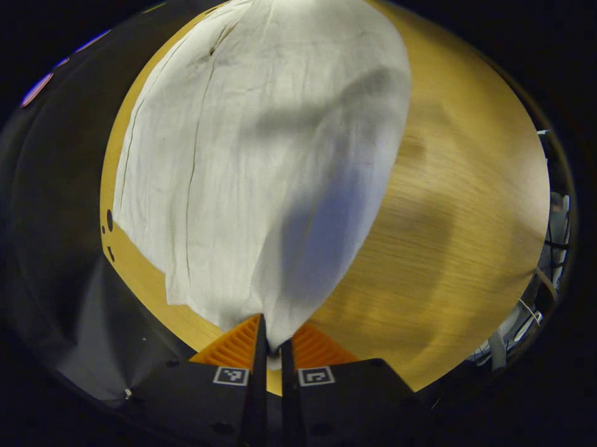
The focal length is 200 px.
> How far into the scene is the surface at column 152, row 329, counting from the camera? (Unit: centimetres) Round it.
39 cm
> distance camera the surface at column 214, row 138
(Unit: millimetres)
151 mm
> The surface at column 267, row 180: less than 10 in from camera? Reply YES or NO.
YES
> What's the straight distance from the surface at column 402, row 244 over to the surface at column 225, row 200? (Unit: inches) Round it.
5 in
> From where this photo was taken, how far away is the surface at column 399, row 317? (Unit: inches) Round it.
4 in
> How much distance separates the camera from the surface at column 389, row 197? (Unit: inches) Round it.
4 in
